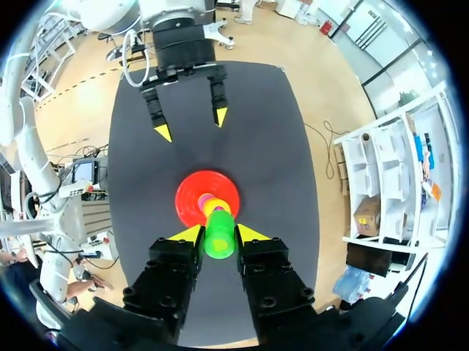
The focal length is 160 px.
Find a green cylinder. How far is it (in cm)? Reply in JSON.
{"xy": [220, 243], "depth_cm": 10.3}
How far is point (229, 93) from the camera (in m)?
0.470
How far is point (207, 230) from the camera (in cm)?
11.1
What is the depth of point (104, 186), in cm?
78.2
